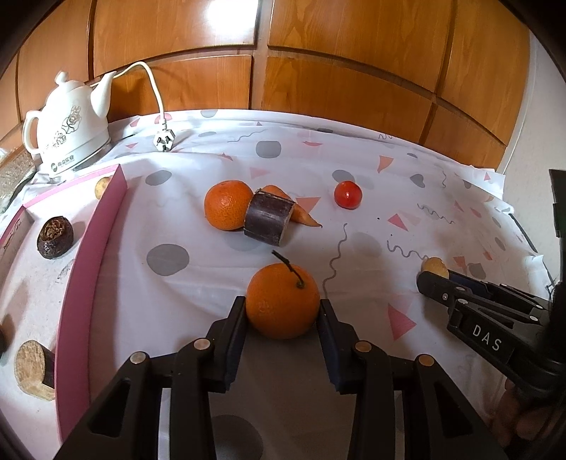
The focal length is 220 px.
(1) Can you tell how far the red tomato is from the camera? No need to be exact.
Solution: The depth is 8 inches.
(2) How wide do my fingers need to spread to hold the red tomato? No need to be exact.
Solution: Somewhere near 1 inch.
(3) What distance is there between the carrot @ (300, 212) and the red tomato @ (348, 194)? No need to be exact.
Solution: The distance is about 2 inches.
